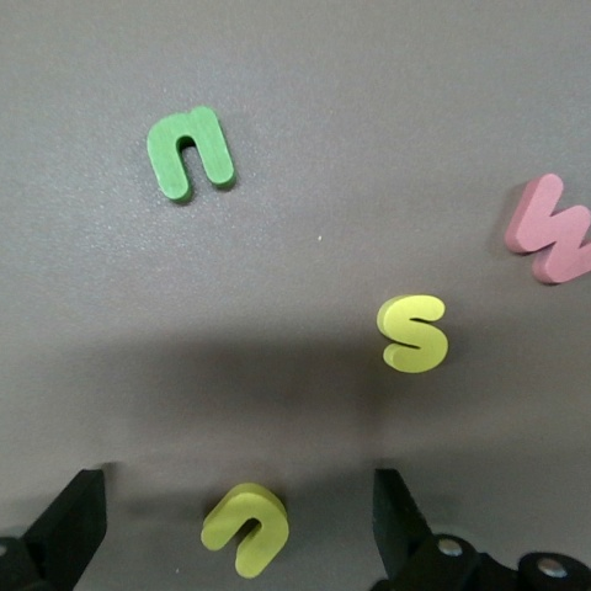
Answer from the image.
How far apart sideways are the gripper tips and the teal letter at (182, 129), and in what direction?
Left by 16 millimeters
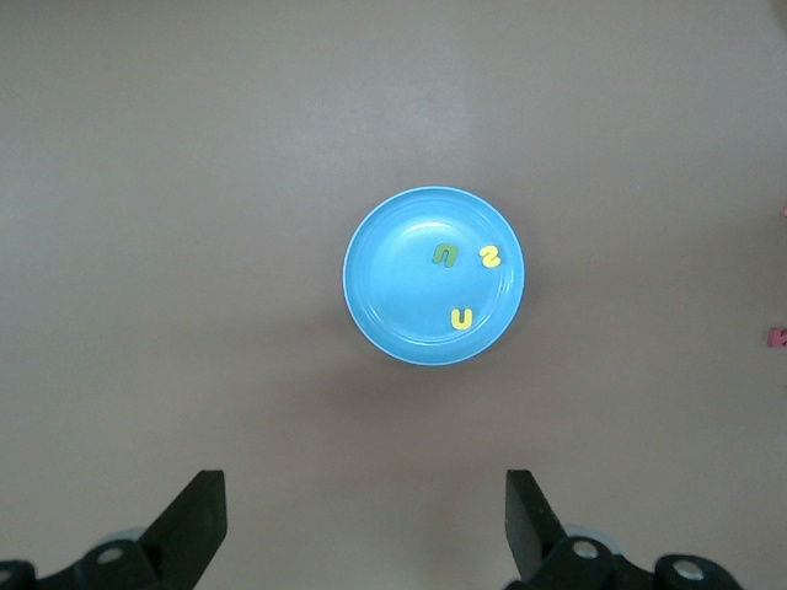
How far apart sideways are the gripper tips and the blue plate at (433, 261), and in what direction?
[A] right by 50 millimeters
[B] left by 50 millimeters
A
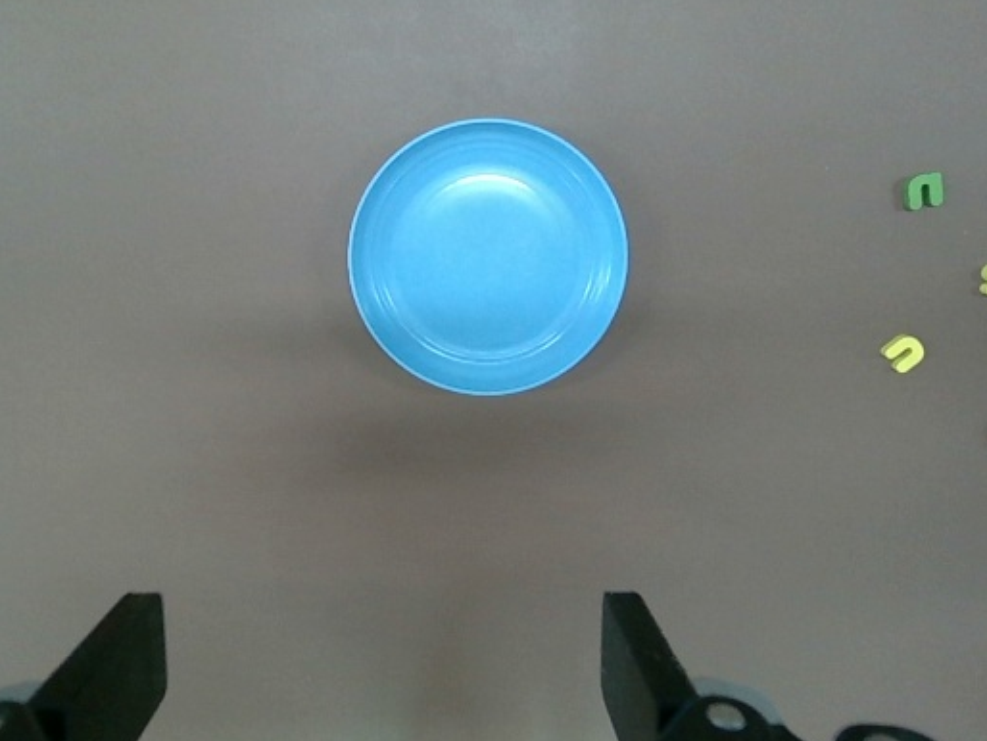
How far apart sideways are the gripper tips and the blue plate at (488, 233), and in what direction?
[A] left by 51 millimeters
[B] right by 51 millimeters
B
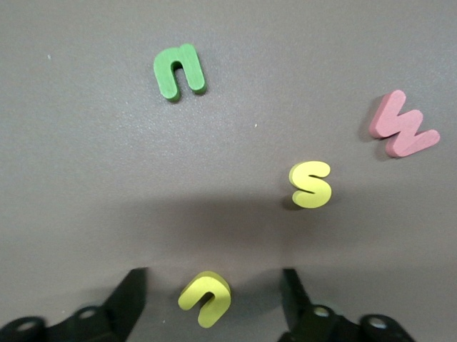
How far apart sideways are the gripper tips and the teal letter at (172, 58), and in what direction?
Left by 19 millimeters
